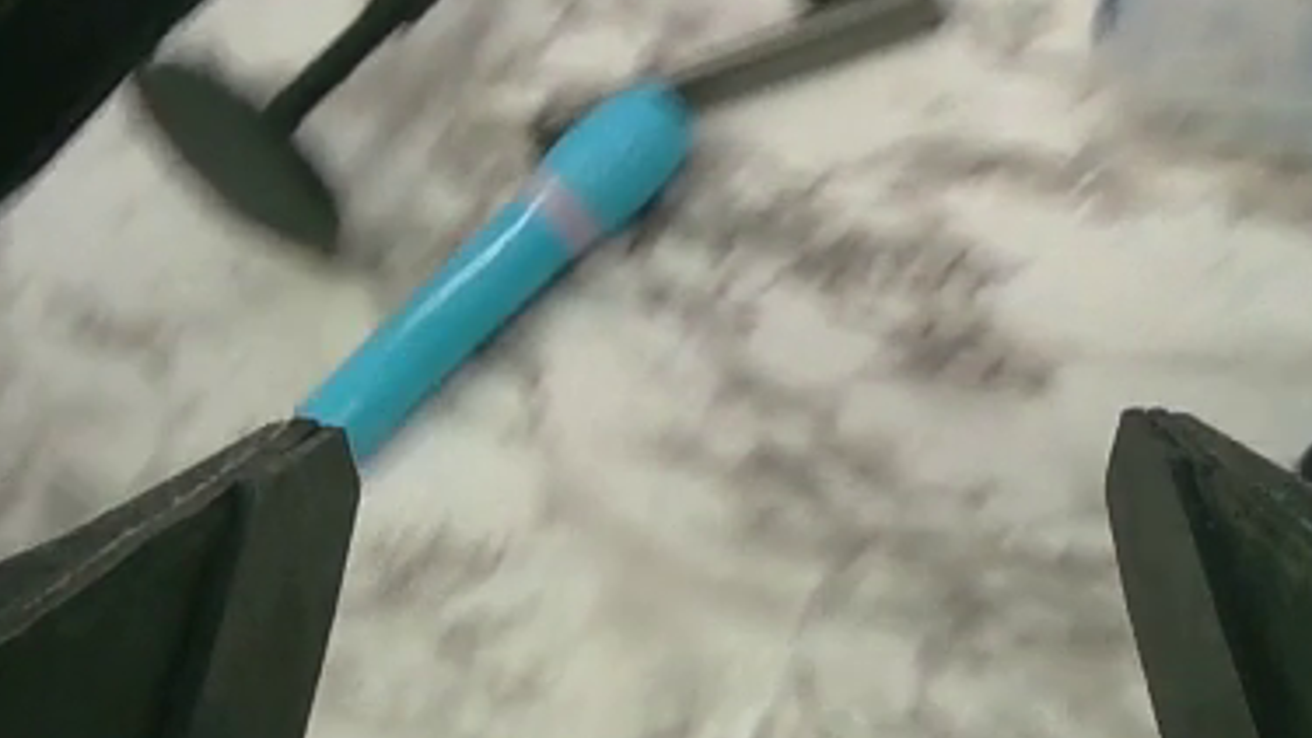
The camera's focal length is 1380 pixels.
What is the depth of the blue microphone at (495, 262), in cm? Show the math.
Actual size ≈ 3.6 cm
Opposite edges: (471, 238), (532, 300)
Size in pixels = √((532 − 471)² + (300 − 238)²) = 87 px
Depth = focal length × actual size / size in pixels = 1380 × 3.6 / 87 = 57.1 cm
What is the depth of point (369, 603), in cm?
51.8
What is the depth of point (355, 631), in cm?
51.4
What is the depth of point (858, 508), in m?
0.491
